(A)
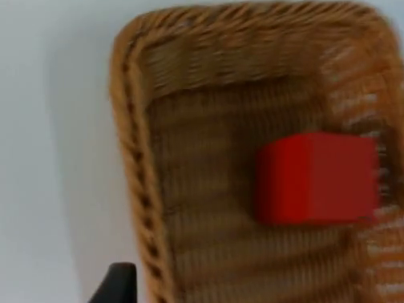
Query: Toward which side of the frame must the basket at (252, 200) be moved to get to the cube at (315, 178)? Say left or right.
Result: Right
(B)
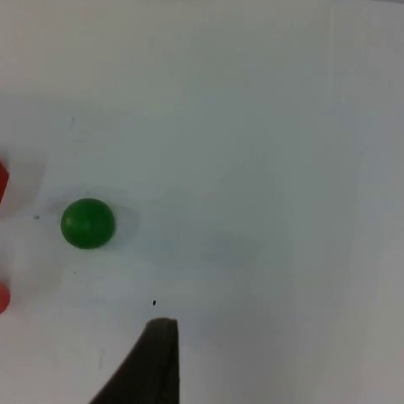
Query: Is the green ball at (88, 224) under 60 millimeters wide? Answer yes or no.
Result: Yes
